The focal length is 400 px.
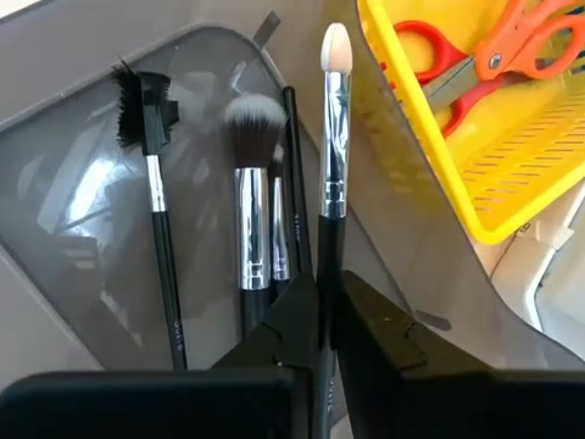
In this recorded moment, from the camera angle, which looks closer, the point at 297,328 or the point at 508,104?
the point at 297,328

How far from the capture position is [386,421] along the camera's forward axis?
0.201ft

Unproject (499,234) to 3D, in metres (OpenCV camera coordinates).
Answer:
(0.072, 0.005, 0.136)

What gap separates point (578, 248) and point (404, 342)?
16.3 centimetres

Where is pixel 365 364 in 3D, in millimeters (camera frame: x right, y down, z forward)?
(13, 26, 71)

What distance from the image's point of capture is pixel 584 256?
17.8 cm

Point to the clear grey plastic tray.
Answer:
(48,183)

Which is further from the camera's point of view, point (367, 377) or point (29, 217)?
point (29, 217)

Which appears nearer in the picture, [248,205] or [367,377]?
[367,377]

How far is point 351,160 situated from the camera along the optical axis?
0.17 meters

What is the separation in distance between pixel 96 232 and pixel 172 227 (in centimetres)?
2.7

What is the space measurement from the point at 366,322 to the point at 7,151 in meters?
0.13

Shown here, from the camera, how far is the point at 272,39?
0.17 m

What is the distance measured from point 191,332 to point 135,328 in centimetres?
2.1

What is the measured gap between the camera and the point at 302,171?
0.560 feet

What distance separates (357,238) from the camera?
0.593 ft

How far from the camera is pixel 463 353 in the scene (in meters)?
0.06

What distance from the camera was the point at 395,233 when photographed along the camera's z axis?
0.18m
